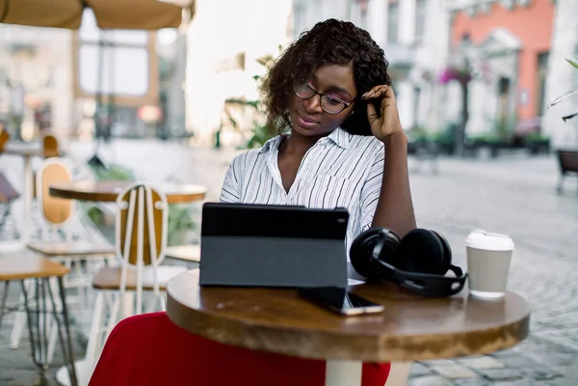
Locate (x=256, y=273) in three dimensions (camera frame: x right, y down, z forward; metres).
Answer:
(-0.06, 0.15, 1.30)

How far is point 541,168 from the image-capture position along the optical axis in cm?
1666

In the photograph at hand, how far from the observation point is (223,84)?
5453 mm

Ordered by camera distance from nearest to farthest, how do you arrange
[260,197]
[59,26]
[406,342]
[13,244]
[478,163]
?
[406,342] < [260,197] < [13,244] < [59,26] < [478,163]

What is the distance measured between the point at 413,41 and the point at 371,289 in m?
26.3

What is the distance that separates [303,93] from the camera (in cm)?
177

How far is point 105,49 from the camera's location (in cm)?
1091

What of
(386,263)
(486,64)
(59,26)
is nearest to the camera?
(386,263)

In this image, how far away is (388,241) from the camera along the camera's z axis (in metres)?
1.37

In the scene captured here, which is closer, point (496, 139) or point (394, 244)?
point (394, 244)

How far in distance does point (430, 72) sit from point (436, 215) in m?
14.1

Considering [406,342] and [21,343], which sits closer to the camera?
[406,342]

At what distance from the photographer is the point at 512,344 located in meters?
1.12

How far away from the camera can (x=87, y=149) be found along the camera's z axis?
25422 millimetres

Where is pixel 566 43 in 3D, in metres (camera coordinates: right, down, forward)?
(7.46, -3.99, 18.50)

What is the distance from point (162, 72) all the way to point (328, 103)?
5647 cm

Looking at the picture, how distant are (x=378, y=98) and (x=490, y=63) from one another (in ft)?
76.3

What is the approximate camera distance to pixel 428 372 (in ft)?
10.4

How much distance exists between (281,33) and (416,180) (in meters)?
8.31

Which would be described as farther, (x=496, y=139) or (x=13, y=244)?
(x=496, y=139)

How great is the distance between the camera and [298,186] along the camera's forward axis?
1.83 m

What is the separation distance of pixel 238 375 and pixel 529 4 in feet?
74.3

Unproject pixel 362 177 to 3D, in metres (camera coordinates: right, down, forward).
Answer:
(0.19, -0.04, 1.82)
